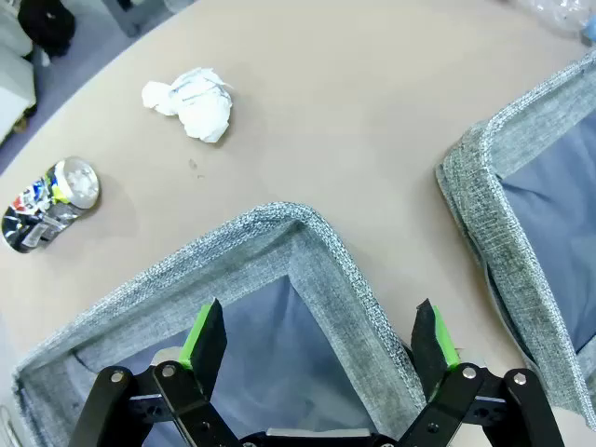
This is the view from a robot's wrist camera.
How much distance lies between the spot at 133,52 and the spot at 224,294, point to point in cm? Tell me briefly.
Answer: Estimated: 26.4 cm.
Which of the spot at 22,165 and the spot at 376,150 is at the front, depth-wise? Tell me briefly.
Answer: The spot at 376,150, it seems.
Which sits further from the lens, the spot at 479,33 or the spot at 133,52? Answer in a sentence.
Answer: That's the spot at 133,52.
How far from the spot at 404,301 is the spot at 22,165 in cm? Tell me briefly.
Answer: 43.1 cm or so.
What's the range from the camera to the spot at 404,301 in cm? Answer in a sentence.
Answer: The camera is 22.6 cm from the spot at 404,301.
how far the spot at 319,342 from the spot at 376,150
Measure in cm. Tell me briefly.
Answer: 14.4 cm or so.
Please report the distance between the lens and the spot at 224,294. Measure in cm. Tell me briefly.
Answer: 23.5 cm or so.
